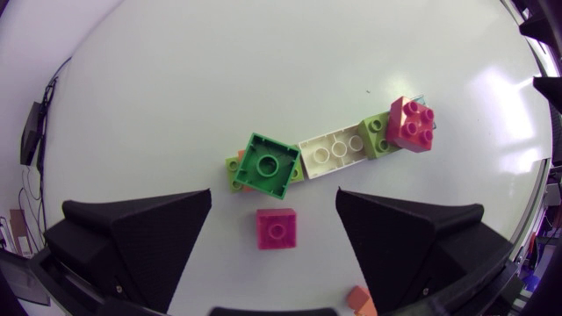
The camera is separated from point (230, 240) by 17.6 centimeters.
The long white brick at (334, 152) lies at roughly 16.0 centimeters from the camera.
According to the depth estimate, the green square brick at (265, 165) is 12.2 centimeters from the camera.
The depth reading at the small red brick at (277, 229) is 15.1 centimeters.
